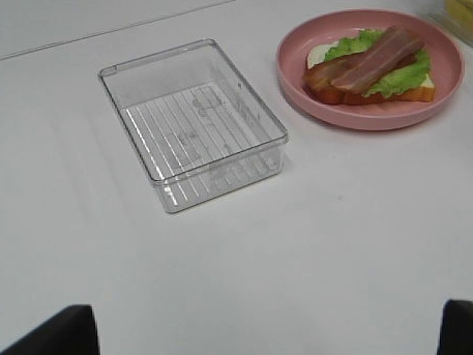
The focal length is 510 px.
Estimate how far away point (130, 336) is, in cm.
39.2
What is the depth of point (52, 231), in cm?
46.3
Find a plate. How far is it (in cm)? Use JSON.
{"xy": [325, 29], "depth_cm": 63.5}
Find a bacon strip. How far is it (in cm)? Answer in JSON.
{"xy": [398, 42], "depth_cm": 56.3}
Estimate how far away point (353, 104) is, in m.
0.558
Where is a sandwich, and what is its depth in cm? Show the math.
Position in the image: (376, 66)
Edge pixels: (307, 68), (430, 63)
Size in the image = sqrt((430 - 307)^2 + (68 - 63)^2) = 123 px
Physical size ≈ 13.4 cm
Depth = focal length * physical size / size in the image = 510 * 13.4 / 123 = 55.6 cm
